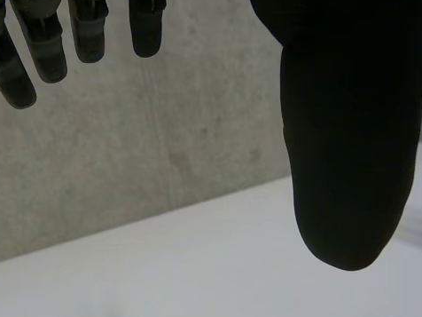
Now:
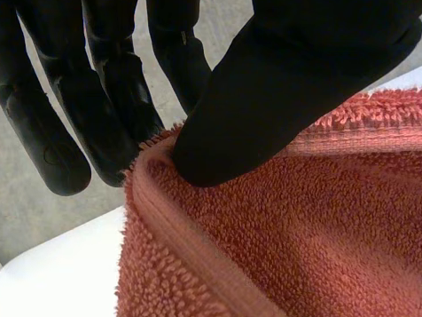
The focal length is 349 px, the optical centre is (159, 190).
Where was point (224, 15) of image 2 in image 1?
[159, 97]
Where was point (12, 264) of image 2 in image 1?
out of view
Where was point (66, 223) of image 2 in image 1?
out of view
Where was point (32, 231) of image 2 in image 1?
out of view
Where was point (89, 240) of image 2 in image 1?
out of view
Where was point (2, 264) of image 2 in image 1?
out of view
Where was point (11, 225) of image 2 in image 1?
out of view
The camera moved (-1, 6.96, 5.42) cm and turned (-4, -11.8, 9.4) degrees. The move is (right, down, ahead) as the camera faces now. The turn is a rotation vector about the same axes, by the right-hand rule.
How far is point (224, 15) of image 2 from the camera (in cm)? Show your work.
Match in image 1: (159, 97)
Lens distortion: small
With the camera's turn undone = (159, 97) rotated by (4, 11.8, -9.4) degrees = (214, 64)
Disparity in y = 64 - 15 = 49 px
Pixels from centre = 64 - 190 = -126 px
Depth = (focal length * move down - pixels from centre * move ahead) / disparity = (349 * 6.96 - (-126) * 5.42) / 49 = (2429.04 - (-682.92)) / 49 = 3111.96 / 49 = 63.5 cm
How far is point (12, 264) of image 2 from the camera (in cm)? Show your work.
Match in image 1: out of view, so can't triangulate
Estimated depth ≈ 64.4 cm
